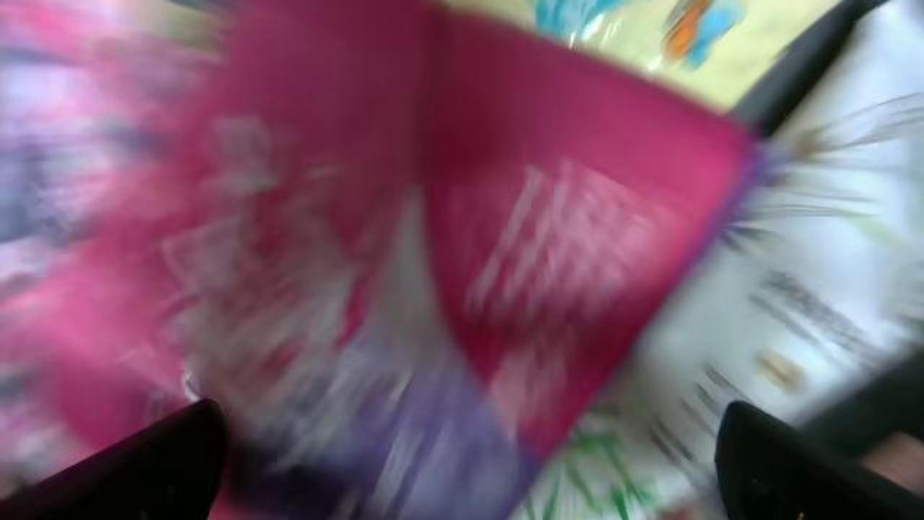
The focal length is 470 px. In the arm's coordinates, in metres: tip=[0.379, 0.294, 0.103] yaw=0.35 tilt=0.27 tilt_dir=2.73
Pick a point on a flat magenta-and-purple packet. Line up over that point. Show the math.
Flat magenta-and-purple packet: at (433, 289)
Spot straight below the gripper: (478, 371)
Gap right in the picture ~ -0.013 m
Gap up in the picture ~ 0.020 m
Picture right, in the arm's axes = (cos(yaw), sin(yaw)) = (cos(0.35), sin(0.35)) = (0.939, 0.343)
Picture up, in the arm's axes = (-sin(yaw), cos(yaw)) = (-0.343, 0.939)
Move = gap right * picture right + gap up * picture up = -0.013 * (0.939, 0.343) + 0.020 * (-0.343, 0.939) = (-0.019, 0.014) m
New position = tip + move = (0.379, 0.294) + (-0.019, 0.014) = (0.360, 0.308) m
Distance to move = sqrt((-0.019)**2 + 0.014**2) = 0.024 m
Lined up already (within 0.02 m)? 0.024 >= 0.02, so no
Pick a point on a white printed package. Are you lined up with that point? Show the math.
White printed package: at (809, 318)
Spot straight below the gripper: (478, 371)
Gap right in the picture ~ 0.081 m
Gap up in the picture ~ 0.013 m
Picture right, in the arm's axes = (cos(yaw), sin(yaw)) = (cos(0.35), sin(0.35)) = (0.939, 0.343)
Picture up, in the arm's axes = (-sin(yaw), cos(yaw)) = (-0.343, 0.939)
Move = gap right * picture right + gap up * picture up = 0.081 * (0.939, 0.343) + 0.013 * (-0.343, 0.939) = (0.072, 0.040) m
New position = tip + move = (0.379, 0.294) + (0.072, 0.040) = (0.451, 0.334) m
Distance to move = sqrt(0.072**2 + 0.040**2) = 0.082 m
Lined up (within 0.02 m)? 0.082 >= 0.02, so no
